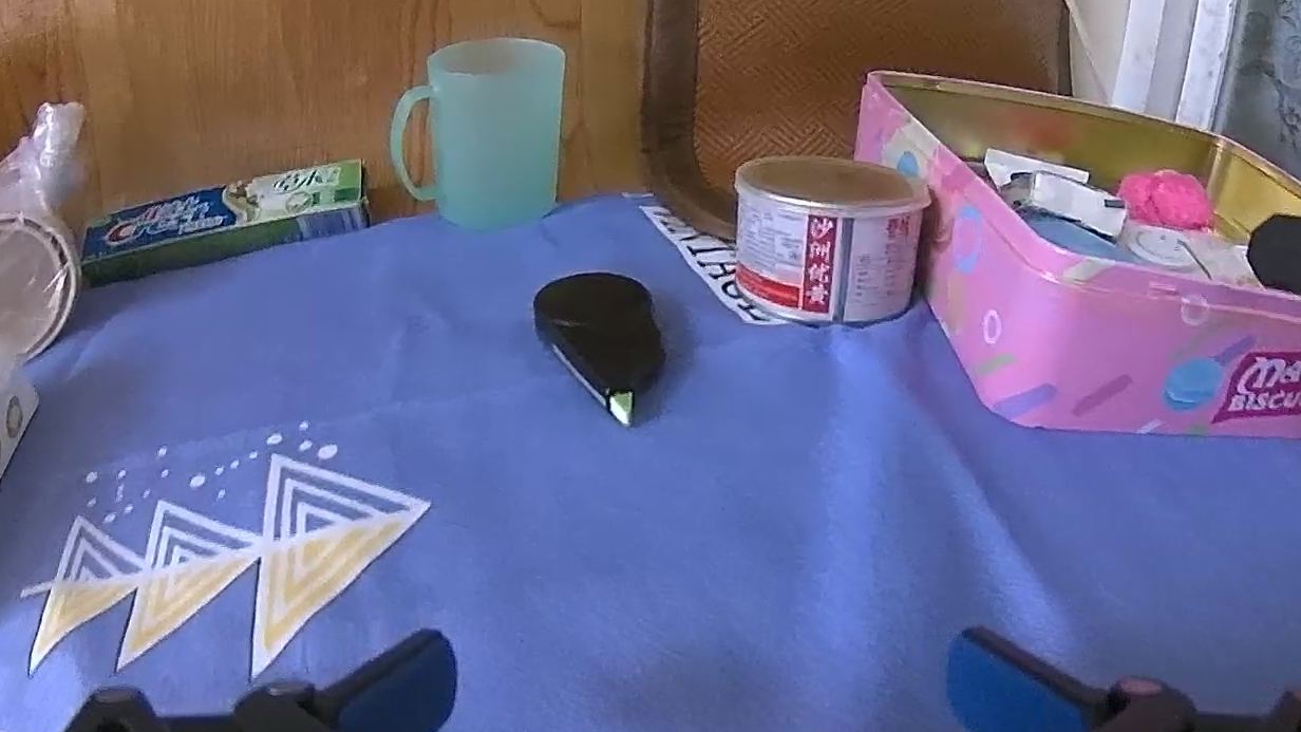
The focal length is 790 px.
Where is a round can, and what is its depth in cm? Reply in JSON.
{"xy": [826, 240], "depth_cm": 30.4}
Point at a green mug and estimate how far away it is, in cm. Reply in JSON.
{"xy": [488, 134], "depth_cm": 39.6}
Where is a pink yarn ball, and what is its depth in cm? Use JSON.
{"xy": [1166, 198], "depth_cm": 40.0}
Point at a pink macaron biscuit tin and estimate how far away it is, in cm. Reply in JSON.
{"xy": [1169, 351], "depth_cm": 25.0}
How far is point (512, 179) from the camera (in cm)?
42.4
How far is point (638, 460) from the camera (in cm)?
25.0
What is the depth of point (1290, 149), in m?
0.50
